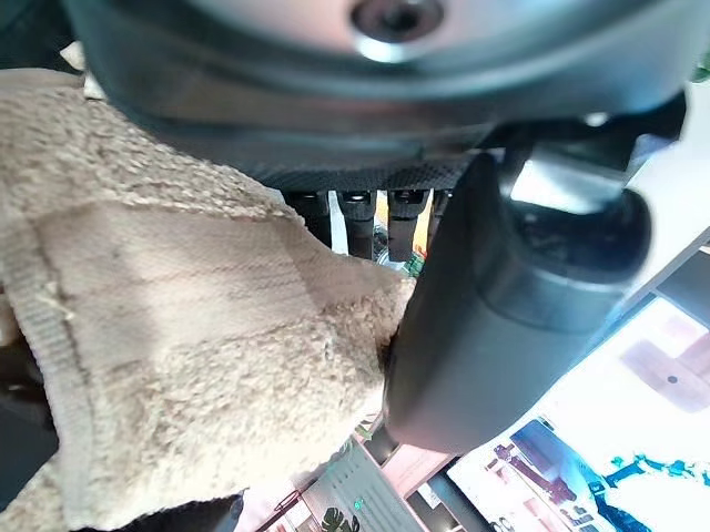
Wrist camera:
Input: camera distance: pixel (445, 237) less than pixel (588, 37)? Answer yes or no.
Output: No
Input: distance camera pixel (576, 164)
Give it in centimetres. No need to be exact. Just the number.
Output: 5
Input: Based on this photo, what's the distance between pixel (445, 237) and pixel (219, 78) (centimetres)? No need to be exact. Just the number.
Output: 5
